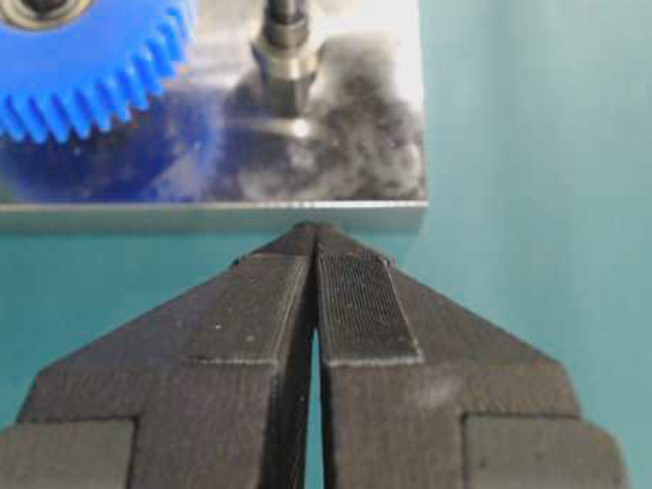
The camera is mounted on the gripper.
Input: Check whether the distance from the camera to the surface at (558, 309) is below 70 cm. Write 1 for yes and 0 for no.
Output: 1
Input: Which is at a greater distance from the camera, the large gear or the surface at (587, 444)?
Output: large gear
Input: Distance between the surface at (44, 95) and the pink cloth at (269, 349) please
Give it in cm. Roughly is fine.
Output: Not in view.
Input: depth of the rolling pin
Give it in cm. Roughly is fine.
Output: No rolling pin in view.
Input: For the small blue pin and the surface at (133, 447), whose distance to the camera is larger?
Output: No small blue pin visible.
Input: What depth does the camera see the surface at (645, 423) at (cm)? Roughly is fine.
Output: 29
